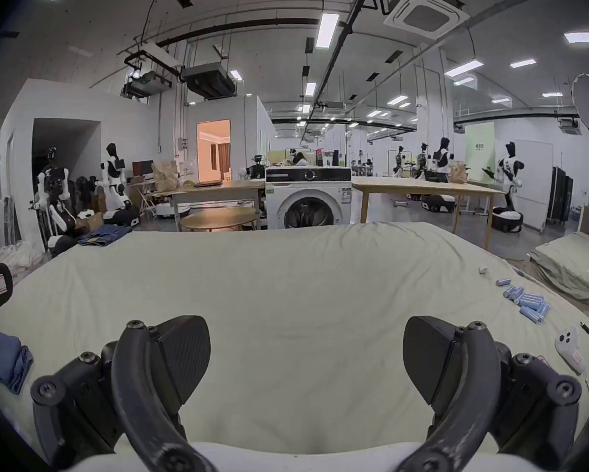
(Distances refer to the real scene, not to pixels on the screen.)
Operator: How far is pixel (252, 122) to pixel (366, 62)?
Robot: Roughly 5.31 meters.
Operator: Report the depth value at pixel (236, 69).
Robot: Roughly 6.04 meters.
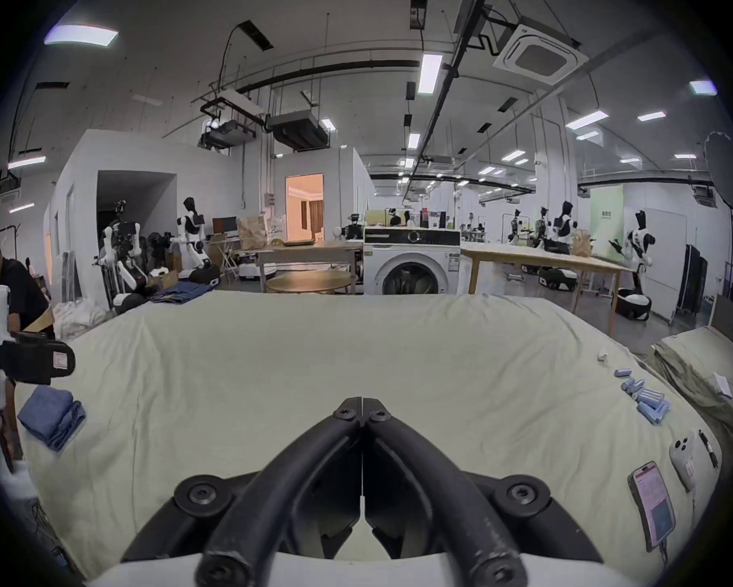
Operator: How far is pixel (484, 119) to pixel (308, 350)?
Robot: Roughly 9.74 meters.
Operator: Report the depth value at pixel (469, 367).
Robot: Roughly 0.44 meters.
